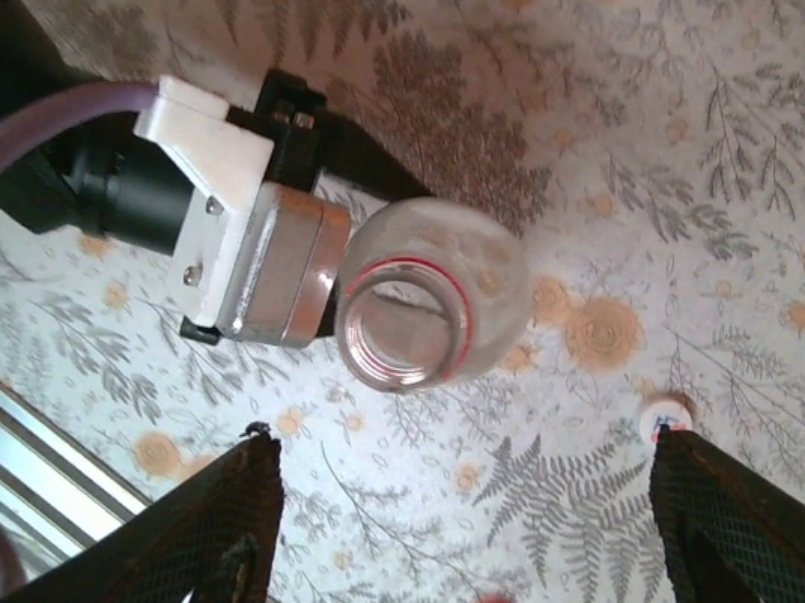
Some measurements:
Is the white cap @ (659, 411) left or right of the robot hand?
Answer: right
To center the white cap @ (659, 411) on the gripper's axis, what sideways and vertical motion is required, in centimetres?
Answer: 11.7 cm to the right, 15.9 cm down
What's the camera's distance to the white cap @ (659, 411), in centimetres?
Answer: 34.4 cm
